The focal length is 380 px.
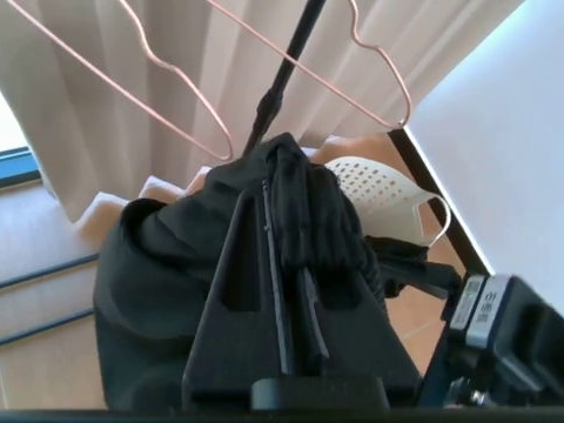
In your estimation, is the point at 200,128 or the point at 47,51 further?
the point at 200,128

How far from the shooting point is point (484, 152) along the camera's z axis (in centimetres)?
145.4

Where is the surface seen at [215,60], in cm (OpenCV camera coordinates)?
(-15.2, -34.4, 86.4)

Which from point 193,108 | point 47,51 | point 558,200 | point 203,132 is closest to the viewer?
point 47,51

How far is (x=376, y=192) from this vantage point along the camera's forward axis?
1.416 metres

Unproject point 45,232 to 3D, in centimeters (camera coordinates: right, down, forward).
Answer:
(-77.5, 6.7, 119.6)

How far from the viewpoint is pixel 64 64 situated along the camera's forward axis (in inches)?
28.60

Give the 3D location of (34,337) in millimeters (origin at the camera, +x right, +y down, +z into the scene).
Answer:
(-733, 375, 1078)

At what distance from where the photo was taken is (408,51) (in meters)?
1.194

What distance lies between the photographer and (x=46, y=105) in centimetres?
76.9

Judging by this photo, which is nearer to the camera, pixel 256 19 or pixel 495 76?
pixel 256 19

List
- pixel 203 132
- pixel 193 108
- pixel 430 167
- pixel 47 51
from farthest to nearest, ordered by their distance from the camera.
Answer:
pixel 430 167 → pixel 203 132 → pixel 193 108 → pixel 47 51

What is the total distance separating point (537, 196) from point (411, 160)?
0.522 m

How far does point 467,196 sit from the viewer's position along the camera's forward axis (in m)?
1.573

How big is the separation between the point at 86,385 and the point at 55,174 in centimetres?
62.0

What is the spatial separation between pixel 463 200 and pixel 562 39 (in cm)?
62.8

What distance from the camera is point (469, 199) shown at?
156.7 centimetres

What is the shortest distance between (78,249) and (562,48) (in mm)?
1576

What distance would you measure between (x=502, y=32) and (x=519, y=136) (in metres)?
0.339

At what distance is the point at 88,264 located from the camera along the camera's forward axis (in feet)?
3.945

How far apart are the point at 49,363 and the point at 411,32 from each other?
1406mm

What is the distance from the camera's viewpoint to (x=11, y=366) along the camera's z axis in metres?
1.033

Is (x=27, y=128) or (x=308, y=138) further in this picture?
(x=308, y=138)
